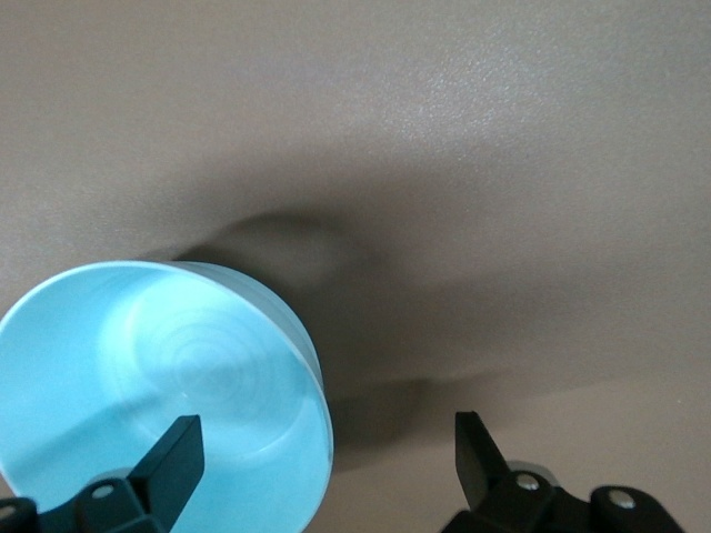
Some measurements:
how far away is the spot at pixel (180, 225) from the sky-blue bowl at (168, 366)
Answer:
about 6.2 cm
So how far away from us is the sky-blue bowl at (168, 366) in this picture?
Answer:
about 18.4 cm
Give the 3D distance separating the spot at pixel (344, 283) and the spot at pixel (49, 81).
Answer:
about 13.4 cm
Camera-to-spot at pixel (180, 225) range?
Answer:
about 16.8 cm
how far between the spot at pixel (493, 222) and the spot at pixel (306, 456)
Answer:
about 11.7 cm
